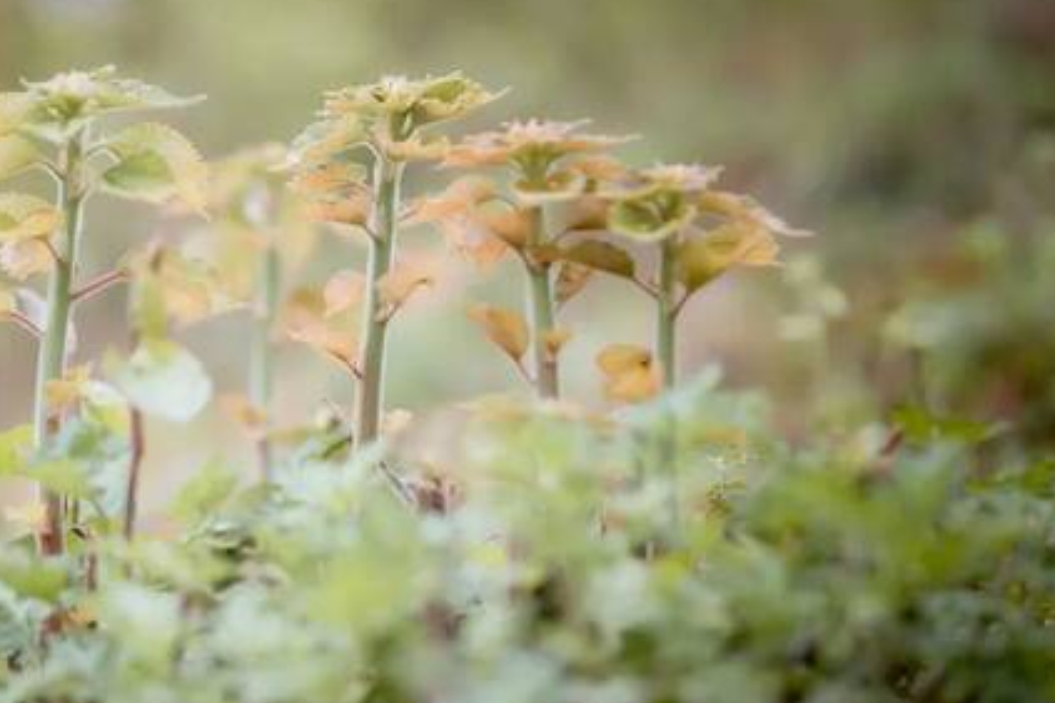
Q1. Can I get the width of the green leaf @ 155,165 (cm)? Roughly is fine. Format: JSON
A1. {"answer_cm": 3}

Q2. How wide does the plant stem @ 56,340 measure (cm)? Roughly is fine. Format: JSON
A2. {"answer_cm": 1}

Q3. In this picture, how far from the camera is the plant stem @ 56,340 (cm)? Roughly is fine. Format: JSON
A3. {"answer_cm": 81}

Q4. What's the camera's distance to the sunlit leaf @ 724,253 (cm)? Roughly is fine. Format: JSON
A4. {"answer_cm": 78}

